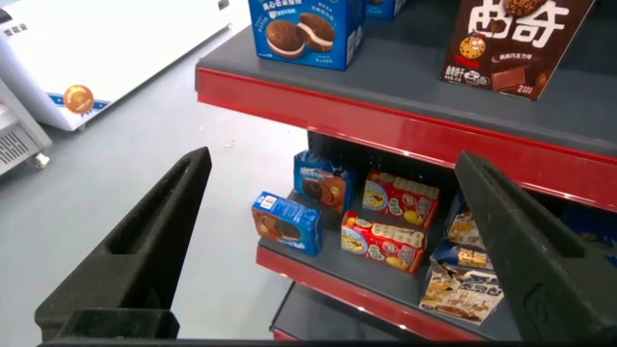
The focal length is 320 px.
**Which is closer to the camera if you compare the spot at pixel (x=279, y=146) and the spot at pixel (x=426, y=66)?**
The spot at pixel (x=426, y=66).

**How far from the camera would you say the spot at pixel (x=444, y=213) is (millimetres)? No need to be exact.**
655 mm.

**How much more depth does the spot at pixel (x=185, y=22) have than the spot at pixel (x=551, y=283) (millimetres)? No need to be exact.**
2224 mm.

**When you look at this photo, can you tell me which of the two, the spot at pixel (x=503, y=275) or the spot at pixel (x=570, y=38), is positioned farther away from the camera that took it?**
The spot at pixel (x=570, y=38).

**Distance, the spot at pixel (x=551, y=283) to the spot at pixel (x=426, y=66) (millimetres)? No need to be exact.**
305 mm.

